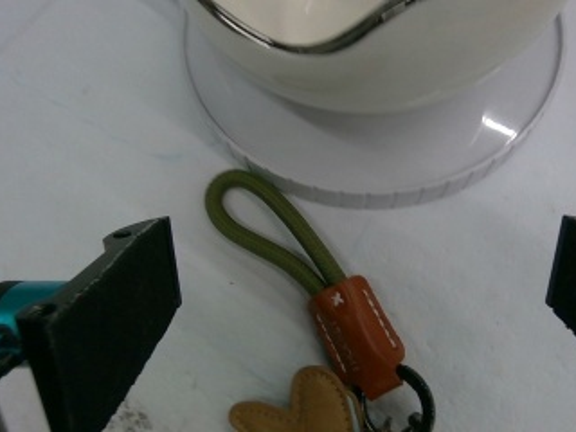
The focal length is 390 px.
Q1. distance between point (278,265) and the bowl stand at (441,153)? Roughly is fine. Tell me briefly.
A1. 8 centimeters

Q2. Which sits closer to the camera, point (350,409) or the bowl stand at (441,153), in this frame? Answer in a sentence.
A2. That's point (350,409).

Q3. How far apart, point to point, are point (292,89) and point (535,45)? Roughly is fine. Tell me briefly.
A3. Looks like 12 centimeters.

